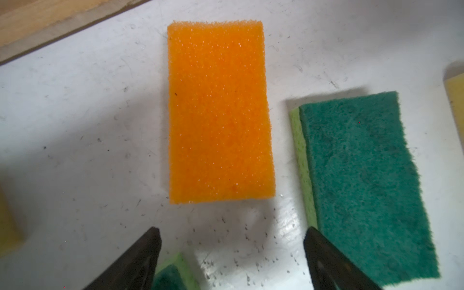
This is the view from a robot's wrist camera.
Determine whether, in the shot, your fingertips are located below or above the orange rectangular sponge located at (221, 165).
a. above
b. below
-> b
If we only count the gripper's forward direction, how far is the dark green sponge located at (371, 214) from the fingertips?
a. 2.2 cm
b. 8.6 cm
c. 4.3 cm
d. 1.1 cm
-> d
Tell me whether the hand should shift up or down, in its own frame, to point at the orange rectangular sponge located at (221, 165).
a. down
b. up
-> b
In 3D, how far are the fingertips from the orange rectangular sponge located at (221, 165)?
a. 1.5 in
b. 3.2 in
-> a
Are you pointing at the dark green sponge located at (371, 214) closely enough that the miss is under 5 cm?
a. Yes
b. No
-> b
